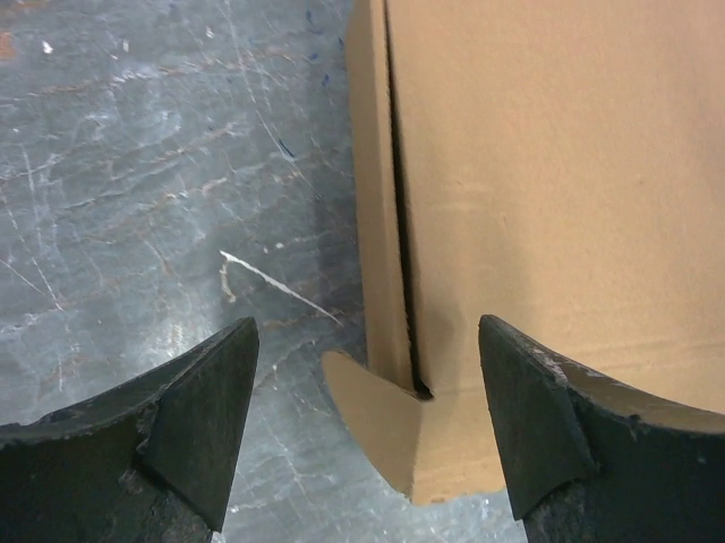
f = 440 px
Work out which of the spot at pixel (x=491, y=476) and the spot at pixel (x=205, y=181) is closer to the camera. the spot at pixel (x=491, y=476)
What depth does the camera see the spot at pixel (x=380, y=393) at? around 0.171 m
Judging by depth only, is the spot at pixel (x=562, y=387) nearer to the viewer than the spot at pixel (x=496, y=93)? yes
From this vantage point, how far off is the spot at pixel (x=419, y=212)? around 0.165 m
Give me the direct distance from the spot at pixel (x=496, y=93) to the spot at pixel (x=491, y=476). around 0.152 m
For this image, determine the depth of the spot at pixel (x=664, y=389). around 0.181 m
